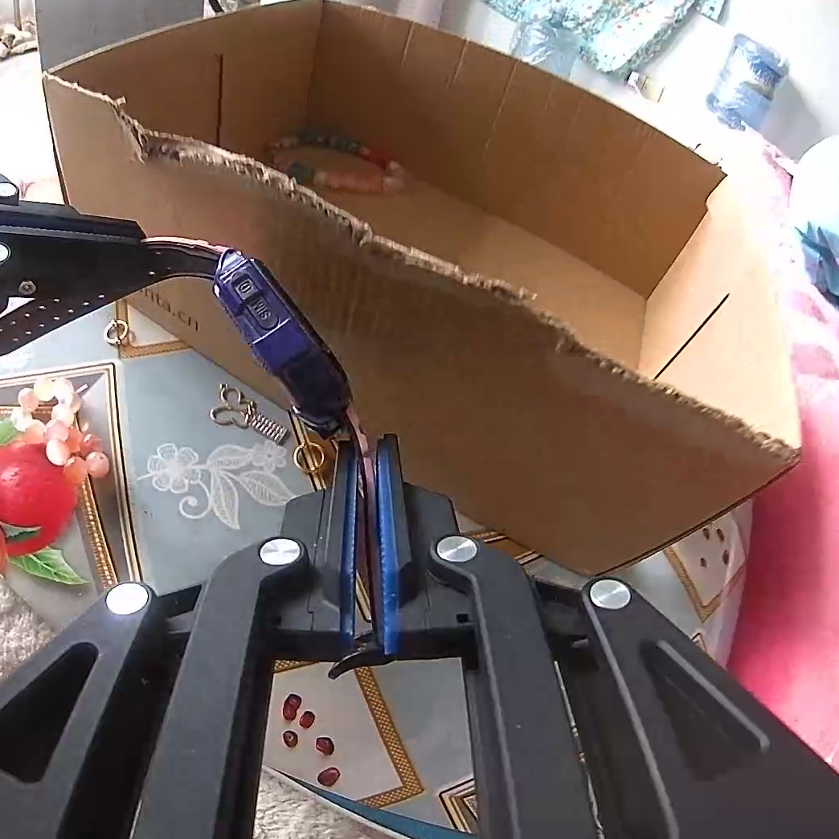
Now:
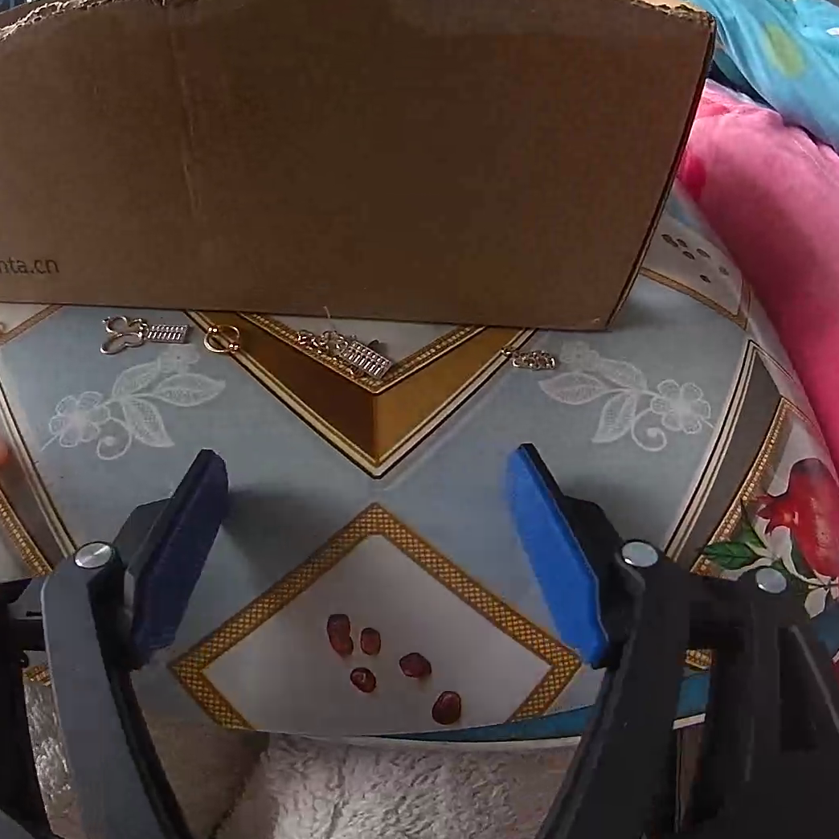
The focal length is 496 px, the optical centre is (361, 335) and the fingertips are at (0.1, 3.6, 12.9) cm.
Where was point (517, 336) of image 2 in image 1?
[524, 554]
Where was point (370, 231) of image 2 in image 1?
[453, 451]
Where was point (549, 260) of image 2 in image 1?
[572, 525]
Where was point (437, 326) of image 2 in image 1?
[472, 522]
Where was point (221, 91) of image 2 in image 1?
[383, 318]
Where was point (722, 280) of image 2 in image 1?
[719, 567]
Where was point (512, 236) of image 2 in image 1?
[552, 501]
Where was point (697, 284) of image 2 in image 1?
[692, 566]
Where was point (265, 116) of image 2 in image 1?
[410, 352]
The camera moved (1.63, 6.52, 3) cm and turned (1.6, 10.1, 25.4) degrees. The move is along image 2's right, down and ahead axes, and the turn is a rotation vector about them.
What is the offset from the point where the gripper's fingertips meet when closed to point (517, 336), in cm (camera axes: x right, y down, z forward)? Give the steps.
Same point in image 1: (524, 554)
Lens distortion: too large to triangulate
Depth: about 16.4 cm
Right of the camera = (x - centre x) * depth / focal length = (517 - 361) * 16.4 / 496 = 5.2 cm
Down from the camera = (y - centre y) * depth / focal length = (336 - 335) * 16.4 / 496 = 0.0 cm
From the fingertips = (right, down, depth) - fingertips = (5.2, 0.0, 16.4) - (0.1, 3.6, 12.9) = (5.1, -3.6, 3.5) cm
If I closed now, would that point be between the fingertips? no
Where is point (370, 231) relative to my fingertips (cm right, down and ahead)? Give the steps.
Same point in image 1: (453, 451)
Lens distortion: small
Corrected for the turn = (453, 451) rotated by (-1.6, -10.1, -25.4) degrees = (410, 431)
Shift in y = 431 - 231 = 200 px
Pixels from centre = 431 - 335 = 96 px
Depth = (focal length * move down - pixels from centre * move ahead) / shift = (496 * 6.52 - 96 * 3) / 200 = (3233.92 - 288) / 200 = 2945.92 / 200 = 14.7 cm
Right of the camera = (x - centre x) * depth / focal length = (370 - 361) * 14.7 / 496 = 0.3 cm
Down from the camera = (y - centre y) * depth / focal length = (231 - 335) * 14.7 / 496 = -3.1 cm
From the fingertips = (right, down, depth) - fingertips = (0.3, -3.1, 14.7) - (0.1, 3.6, 12.9) = (0.2, -6.7, 1.8) cm
If I closed now, would that point be between the fingertips? no
